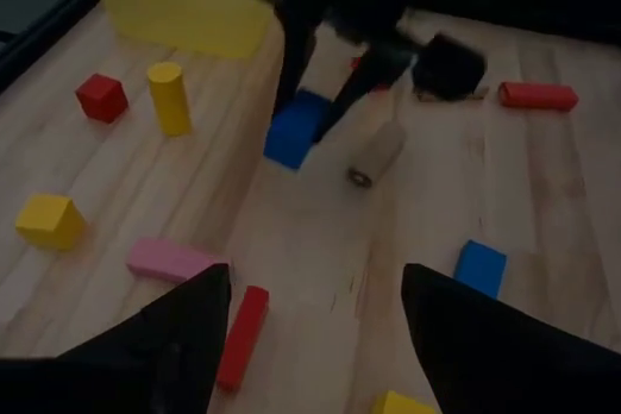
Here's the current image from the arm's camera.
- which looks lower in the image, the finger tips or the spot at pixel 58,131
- the finger tips
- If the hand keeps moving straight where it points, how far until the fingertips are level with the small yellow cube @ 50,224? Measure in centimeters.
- 15.5 cm
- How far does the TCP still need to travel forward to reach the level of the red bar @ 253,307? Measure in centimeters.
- 11.5 cm
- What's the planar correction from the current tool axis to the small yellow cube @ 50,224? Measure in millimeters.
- left by 176 mm; down by 41 mm
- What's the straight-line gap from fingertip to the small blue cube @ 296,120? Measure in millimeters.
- 180 mm
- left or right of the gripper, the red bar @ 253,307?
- left
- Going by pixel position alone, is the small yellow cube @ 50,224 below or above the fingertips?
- above
